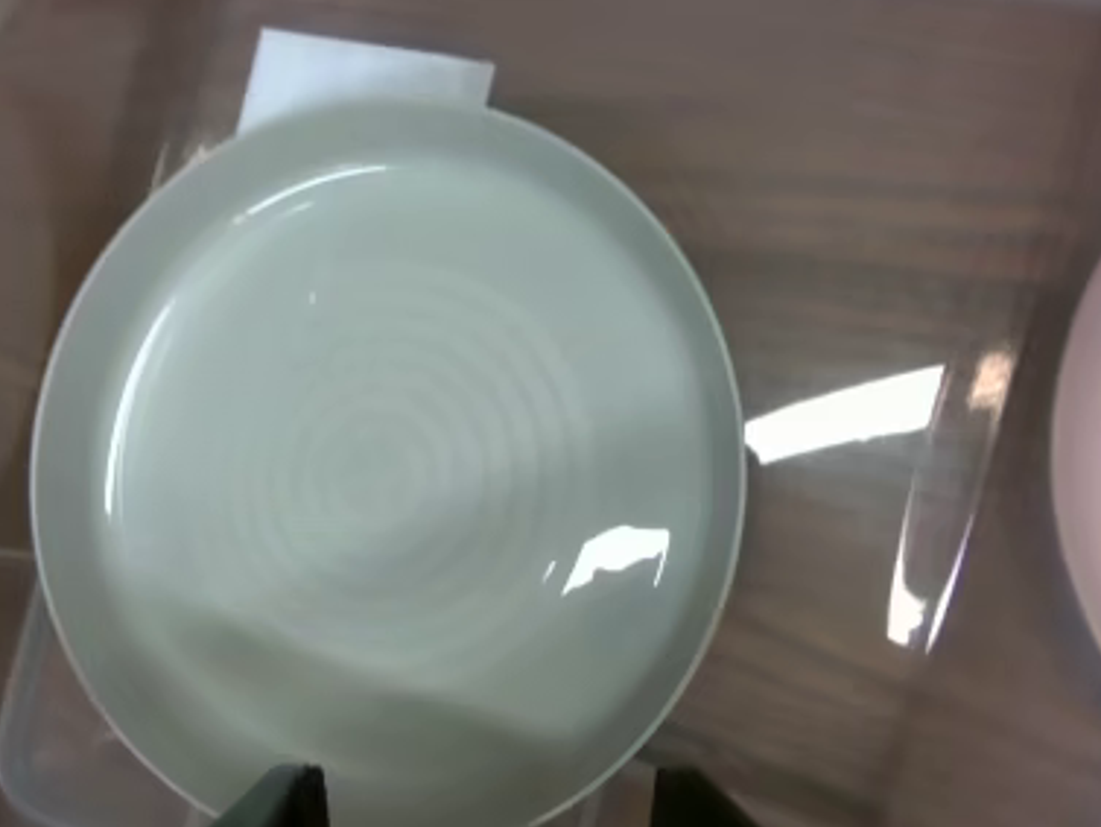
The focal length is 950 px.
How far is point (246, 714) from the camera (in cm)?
25.2
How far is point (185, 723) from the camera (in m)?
0.253
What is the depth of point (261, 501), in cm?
25.7
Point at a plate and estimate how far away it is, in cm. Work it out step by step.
Position in the image: (392, 436)
Edges: (33, 479), (743, 479)
Size in the image = 743 − 33 = 710 px
Real size ≈ 19.1 cm
Distance from the camera = focal length × real size ÷ size in the image = 950 × 19.1 ÷ 710 = 25.6 cm
